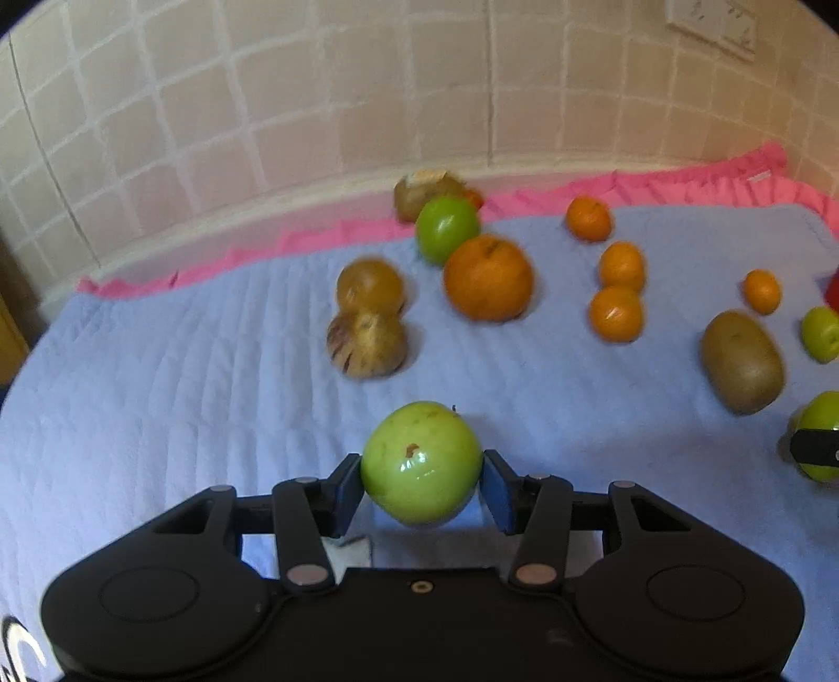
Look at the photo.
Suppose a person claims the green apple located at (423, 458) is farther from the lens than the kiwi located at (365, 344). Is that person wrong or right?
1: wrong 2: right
1
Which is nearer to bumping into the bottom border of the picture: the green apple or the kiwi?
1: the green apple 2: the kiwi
1
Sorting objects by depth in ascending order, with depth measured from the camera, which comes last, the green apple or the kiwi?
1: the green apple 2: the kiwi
2
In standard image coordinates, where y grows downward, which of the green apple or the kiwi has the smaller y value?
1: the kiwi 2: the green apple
1
